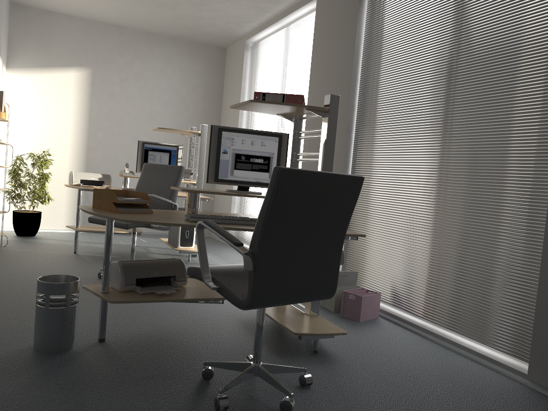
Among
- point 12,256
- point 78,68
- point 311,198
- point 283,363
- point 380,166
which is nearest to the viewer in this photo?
point 311,198

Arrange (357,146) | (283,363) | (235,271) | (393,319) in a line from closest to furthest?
(235,271)
(283,363)
(393,319)
(357,146)

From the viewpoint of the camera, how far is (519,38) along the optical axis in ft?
9.39

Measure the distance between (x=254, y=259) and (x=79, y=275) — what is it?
2.86 meters

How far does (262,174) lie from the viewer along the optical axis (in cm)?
312

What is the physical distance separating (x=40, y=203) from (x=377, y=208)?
4462 mm

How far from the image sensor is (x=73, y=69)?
6581 millimetres

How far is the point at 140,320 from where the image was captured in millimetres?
3111

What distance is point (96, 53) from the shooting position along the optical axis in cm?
669

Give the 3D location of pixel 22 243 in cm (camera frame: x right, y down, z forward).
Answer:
(-292, 44, 552)

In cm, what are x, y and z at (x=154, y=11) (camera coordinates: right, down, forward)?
(-152, -247, 604)

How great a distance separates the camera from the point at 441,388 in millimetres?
2450

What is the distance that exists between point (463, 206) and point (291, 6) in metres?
3.41

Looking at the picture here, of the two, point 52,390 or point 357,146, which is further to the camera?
point 357,146

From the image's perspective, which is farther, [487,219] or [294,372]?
[487,219]

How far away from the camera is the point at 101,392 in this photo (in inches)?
82.0

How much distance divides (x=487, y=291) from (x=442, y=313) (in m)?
0.42

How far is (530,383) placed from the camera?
2.57 meters

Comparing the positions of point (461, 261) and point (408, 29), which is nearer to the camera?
point (461, 261)

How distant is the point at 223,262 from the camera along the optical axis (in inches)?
214

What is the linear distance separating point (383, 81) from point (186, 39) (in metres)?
4.17

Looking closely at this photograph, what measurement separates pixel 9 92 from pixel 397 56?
202 inches

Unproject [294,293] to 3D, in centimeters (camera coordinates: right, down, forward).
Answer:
(9, 38, 202)
